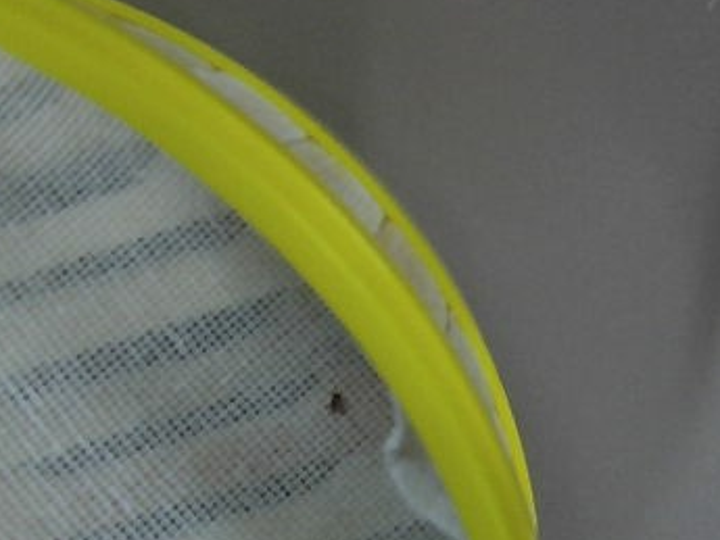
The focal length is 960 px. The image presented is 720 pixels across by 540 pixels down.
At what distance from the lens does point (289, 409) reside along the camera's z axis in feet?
0.550

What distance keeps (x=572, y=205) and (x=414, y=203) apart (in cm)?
3.0

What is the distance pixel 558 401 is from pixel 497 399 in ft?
0.070

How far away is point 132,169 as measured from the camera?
16.3cm

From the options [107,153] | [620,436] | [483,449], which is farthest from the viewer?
[620,436]

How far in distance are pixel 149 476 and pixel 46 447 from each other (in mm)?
18

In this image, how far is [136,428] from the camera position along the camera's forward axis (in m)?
0.171

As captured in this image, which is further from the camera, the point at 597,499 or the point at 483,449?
the point at 597,499

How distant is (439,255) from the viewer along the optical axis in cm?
18.4

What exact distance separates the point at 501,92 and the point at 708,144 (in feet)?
0.134

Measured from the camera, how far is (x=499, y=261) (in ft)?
0.604

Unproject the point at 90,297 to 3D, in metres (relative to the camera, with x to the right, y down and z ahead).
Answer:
(-0.045, 0.005, 0.168)

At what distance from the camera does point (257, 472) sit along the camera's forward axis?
169mm

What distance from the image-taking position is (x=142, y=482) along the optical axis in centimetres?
17.1

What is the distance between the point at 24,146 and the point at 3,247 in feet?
0.058

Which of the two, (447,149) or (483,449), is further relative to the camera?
(447,149)

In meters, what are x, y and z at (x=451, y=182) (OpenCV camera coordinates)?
(0.017, -0.017, 0.182)

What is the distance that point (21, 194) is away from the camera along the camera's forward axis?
16.6 centimetres

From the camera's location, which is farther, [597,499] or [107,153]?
[597,499]

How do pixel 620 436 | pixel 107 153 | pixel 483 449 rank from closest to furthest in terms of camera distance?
pixel 483 449
pixel 107 153
pixel 620 436

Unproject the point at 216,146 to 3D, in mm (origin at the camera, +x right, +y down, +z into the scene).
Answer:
(-17, -15, 117)

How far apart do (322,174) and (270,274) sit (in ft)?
0.065

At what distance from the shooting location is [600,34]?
0.578ft
